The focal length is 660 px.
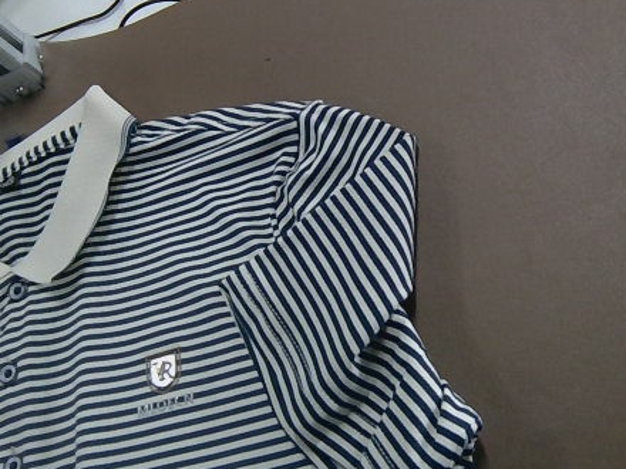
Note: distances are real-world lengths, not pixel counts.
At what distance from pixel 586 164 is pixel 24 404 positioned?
313 millimetres

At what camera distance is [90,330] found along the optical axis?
369mm

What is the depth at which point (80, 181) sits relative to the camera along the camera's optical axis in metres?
0.407

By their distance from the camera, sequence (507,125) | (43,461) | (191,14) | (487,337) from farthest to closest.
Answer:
(191,14) → (43,461) → (507,125) → (487,337)

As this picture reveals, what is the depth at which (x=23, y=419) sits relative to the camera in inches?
14.21

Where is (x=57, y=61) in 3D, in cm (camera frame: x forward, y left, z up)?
(45.9, 17.1, 11.6)

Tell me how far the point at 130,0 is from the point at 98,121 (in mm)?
280

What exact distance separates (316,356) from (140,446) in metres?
0.104

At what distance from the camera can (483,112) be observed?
32.8 centimetres

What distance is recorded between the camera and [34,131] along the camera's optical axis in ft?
1.487

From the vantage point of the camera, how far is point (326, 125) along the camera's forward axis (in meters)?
0.348

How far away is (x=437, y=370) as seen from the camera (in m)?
0.290

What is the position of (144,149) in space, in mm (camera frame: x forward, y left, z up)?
(398, 99, 50)

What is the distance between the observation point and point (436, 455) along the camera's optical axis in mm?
253

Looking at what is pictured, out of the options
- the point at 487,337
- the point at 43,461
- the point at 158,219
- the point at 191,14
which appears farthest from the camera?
the point at 191,14

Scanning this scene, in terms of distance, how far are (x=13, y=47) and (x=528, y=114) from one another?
0.329 m

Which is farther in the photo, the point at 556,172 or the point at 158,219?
the point at 158,219

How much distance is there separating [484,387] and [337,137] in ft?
0.491

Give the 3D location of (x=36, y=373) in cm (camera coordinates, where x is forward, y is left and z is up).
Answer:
(37.0, 15.0, -7.6)

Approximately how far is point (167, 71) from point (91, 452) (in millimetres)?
233

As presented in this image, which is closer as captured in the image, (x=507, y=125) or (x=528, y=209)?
(x=528, y=209)

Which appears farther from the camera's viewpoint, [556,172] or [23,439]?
[23,439]

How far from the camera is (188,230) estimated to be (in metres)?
0.373
